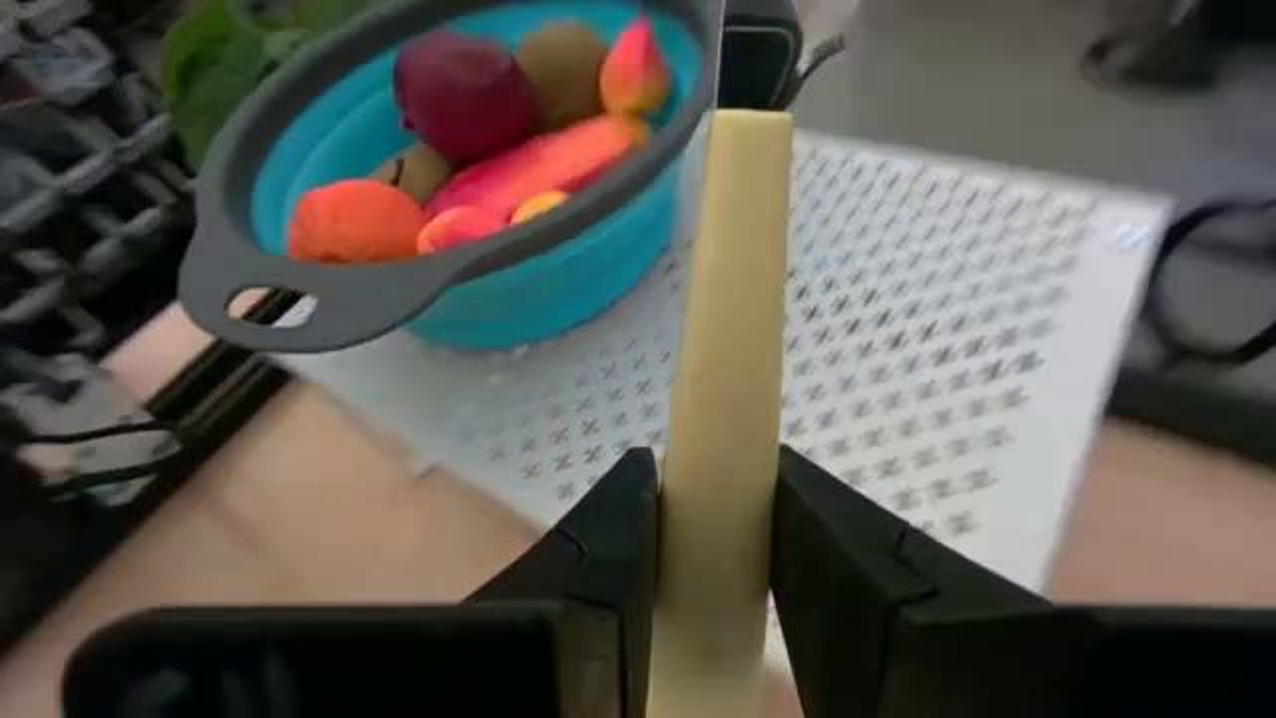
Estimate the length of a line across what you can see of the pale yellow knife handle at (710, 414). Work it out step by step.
True size ≈ 1.5 cm
Opposite edges: (672, 412), (777, 418)
Size in pixels = sqrt((777 - 672)^2 + (418 - 412)^2) = 105 px
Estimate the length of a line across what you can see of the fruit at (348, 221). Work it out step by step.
True size ≈ 4.0 cm
Opposite edges: (292, 221), (423, 221)
Size in pixels = 423 - 292 = 131 px
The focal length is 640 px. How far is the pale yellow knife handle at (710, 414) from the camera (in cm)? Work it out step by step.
Depth = focal length * true size / size in pixels = 640 * 1.5 / 105 = 9.1 cm
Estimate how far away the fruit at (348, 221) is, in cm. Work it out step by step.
Depth = focal length * true size / size in pixels = 640 * 4.0 / 131 = 19.5 cm
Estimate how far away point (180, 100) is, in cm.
36.1
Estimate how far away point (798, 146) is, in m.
0.299
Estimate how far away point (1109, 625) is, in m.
0.034
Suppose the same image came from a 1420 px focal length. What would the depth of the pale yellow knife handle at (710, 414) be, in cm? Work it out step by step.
Depth = focal length * true size / size in pixels = 1420 * 1.5 / 105 = 20.3 cm
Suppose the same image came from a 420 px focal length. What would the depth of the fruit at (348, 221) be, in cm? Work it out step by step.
Depth = focal length * true size / size in pixels = 420 * 4.0 / 131 = 12.8 cm
